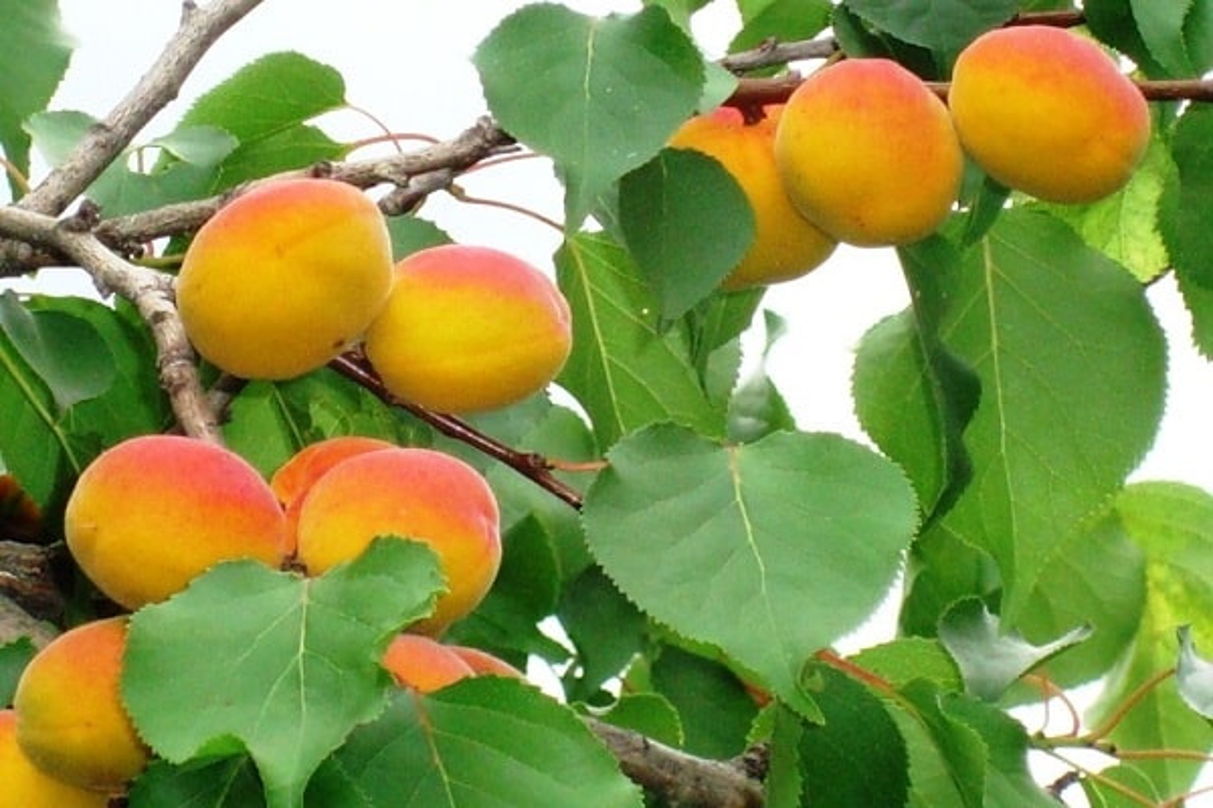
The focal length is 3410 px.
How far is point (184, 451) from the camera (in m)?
0.671
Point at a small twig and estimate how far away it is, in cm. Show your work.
Pixel: (461, 431)
Opposite edges: (334, 360), (581, 499)
Span in the image = sqrt((581 - 334)^2 + (499 - 360)^2) = 283 px
Physical span: about 6.4 cm
Depth = focal length * physical span / span in the image = 3410 * 6.4 / 283 = 77.1 cm
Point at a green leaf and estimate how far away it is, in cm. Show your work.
Pixel: (1048, 392)
Opposite edges: (1015, 623), (1060, 223)
Span in the image = sqrt((1060 - 1015)^2 + (623 - 223)^2) = 403 px
Physical span: about 10.7 cm
Depth = focal length * physical span / span in the image = 3410 * 10.7 / 403 = 90.5 cm
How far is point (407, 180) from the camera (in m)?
0.796
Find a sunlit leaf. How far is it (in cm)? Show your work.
Pixel: (753, 540)
Opposite edges: (583, 512), (898, 564)
Span in the image = sqrt((898 - 583)^2 + (564 - 512)^2) = 319 px
Physical span: about 6.8 cm
Depth = focal length * physical span / span in the image = 3410 * 6.8 / 319 = 72.7 cm
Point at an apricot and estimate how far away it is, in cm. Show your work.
Pixel: (168, 516)
Opposite edges: (65, 530), (277, 503)
Span in the image = sqrt((277 - 65)^2 + (530 - 503)^2) = 214 px
Physical span: about 4.2 cm
Depth = focal length * physical span / span in the image = 3410 * 4.2 / 214 = 66.9 cm
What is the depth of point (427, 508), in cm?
67.4
